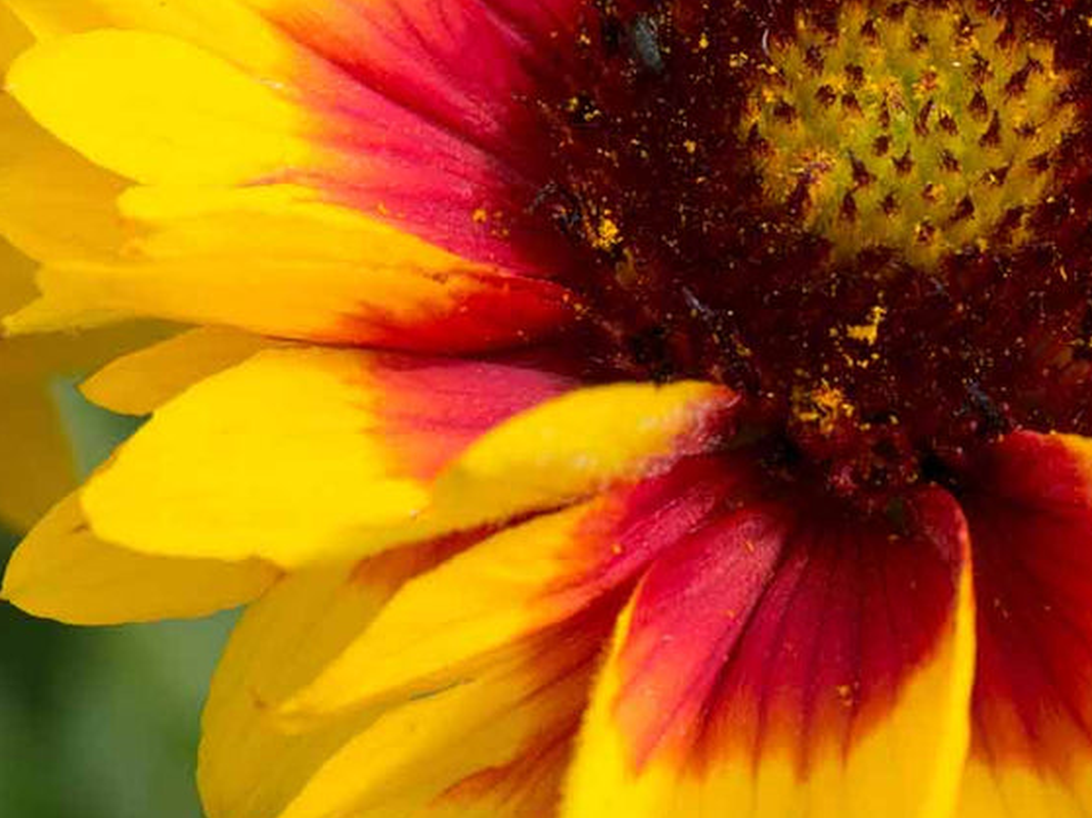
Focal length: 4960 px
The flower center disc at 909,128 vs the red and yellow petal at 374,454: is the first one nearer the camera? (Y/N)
N
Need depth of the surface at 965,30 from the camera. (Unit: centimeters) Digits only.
22.0
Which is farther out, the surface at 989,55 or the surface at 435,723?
surface at 989,55
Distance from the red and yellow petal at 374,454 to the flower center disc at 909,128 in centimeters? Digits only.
3.9
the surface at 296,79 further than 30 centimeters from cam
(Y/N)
N
